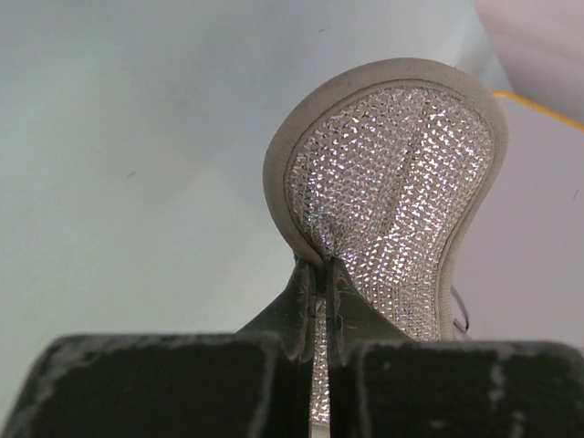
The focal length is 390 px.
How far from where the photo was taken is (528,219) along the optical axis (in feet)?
0.95

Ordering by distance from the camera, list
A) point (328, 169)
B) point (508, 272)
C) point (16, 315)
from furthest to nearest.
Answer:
1. point (508, 272)
2. point (16, 315)
3. point (328, 169)

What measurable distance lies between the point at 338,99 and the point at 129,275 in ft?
0.54

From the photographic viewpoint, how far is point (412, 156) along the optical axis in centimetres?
12.9

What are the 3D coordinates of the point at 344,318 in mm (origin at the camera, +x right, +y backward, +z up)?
(12, -87, -22)

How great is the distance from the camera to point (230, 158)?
254 mm

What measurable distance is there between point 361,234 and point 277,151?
1.59 inches

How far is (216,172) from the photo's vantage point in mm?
250

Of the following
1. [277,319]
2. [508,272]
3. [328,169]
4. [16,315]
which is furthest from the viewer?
[508,272]

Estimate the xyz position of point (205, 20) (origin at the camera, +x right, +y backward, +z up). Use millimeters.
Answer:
(-52, -243, 121)

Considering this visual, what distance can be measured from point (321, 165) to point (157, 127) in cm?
14.3

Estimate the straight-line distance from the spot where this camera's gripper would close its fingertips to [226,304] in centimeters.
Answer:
12.5

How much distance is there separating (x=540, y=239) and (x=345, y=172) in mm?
238

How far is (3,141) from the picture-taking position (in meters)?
0.20

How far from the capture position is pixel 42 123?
0.20m

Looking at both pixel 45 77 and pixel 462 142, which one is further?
pixel 45 77

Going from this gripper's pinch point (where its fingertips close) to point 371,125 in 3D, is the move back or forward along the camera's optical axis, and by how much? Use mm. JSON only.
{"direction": "back", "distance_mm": 27}

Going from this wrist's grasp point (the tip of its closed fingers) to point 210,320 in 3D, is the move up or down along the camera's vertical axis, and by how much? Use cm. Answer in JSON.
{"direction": "down", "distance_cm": 4.6}

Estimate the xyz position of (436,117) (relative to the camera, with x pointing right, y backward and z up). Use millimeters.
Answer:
(48, -126, 34)

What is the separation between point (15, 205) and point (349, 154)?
0.17 m

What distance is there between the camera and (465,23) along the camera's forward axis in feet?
1.24

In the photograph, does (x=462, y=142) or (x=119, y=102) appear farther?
(x=119, y=102)

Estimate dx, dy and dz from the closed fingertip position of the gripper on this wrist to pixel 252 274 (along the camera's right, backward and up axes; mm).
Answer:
(-37, -115, -19)

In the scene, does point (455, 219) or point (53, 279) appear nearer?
point (455, 219)

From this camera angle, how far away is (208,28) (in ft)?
0.80

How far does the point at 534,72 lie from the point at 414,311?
38.9 centimetres

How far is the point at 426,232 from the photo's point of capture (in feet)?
0.46
